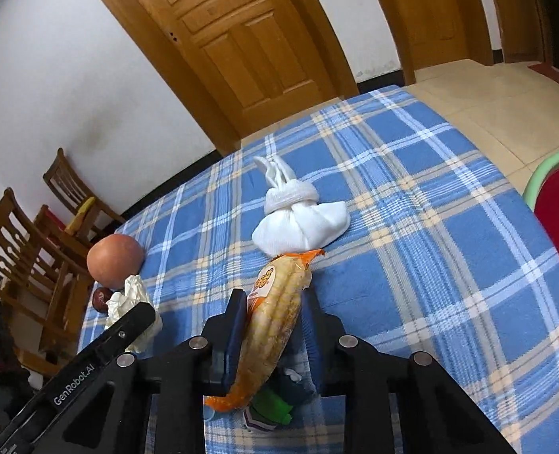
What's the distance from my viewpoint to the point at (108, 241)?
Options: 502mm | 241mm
241mm
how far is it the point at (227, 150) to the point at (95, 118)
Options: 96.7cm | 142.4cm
96.7cm
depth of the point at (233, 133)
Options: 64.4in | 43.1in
64.4in
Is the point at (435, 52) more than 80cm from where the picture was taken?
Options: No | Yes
Yes
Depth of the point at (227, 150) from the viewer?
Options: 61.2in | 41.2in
61.2in
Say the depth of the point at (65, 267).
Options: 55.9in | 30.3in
30.3in
